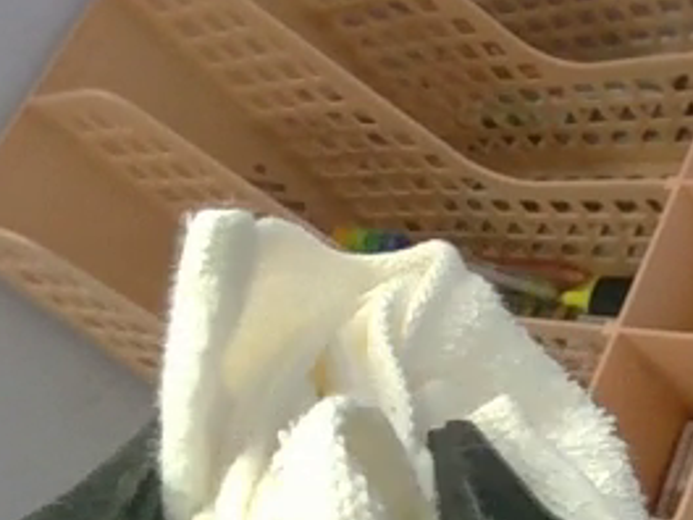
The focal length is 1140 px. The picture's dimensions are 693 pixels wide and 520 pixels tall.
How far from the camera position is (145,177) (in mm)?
595

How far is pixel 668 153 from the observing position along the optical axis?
2.085 ft

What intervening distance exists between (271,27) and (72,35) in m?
0.111

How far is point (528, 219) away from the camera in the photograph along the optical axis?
2.003 ft

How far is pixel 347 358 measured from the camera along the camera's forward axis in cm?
14.2

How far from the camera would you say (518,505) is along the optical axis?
10.6 cm

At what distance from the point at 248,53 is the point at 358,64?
0.102 m

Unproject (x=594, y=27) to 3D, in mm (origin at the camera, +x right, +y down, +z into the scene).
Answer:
(147, -137, 680)

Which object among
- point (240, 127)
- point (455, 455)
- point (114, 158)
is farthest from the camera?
point (240, 127)

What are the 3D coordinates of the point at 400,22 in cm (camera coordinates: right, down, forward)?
(3.1, -13.4, 65.0)

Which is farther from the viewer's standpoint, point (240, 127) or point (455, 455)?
point (240, 127)

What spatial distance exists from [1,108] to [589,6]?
0.338 metres

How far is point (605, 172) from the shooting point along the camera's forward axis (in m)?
0.666

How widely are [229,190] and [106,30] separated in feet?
0.406

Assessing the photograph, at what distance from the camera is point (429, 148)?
60.1 cm

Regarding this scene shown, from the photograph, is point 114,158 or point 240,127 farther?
point 240,127

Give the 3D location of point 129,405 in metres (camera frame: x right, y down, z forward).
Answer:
(-0.124, 0.084, 0.651)

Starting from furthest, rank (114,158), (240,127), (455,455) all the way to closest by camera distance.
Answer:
(240,127) > (114,158) > (455,455)

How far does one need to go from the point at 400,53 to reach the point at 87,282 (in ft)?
0.807

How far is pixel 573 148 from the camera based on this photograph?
26.20 inches

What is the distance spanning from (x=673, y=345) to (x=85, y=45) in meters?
0.338

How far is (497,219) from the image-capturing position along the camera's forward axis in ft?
2.043
